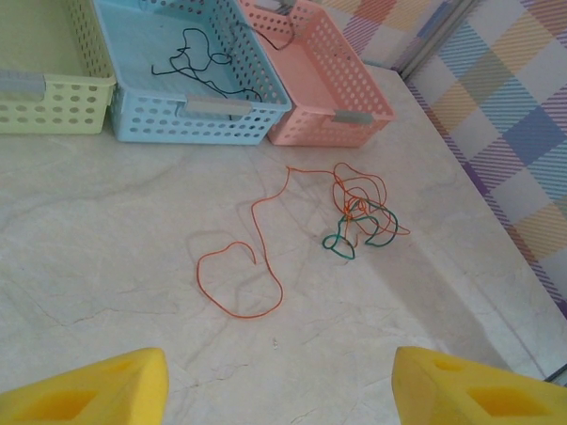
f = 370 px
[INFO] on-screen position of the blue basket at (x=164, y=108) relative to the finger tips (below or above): above
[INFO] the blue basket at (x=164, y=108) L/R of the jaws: left
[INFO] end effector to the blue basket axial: 33.5 cm
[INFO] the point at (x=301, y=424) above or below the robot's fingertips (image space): below
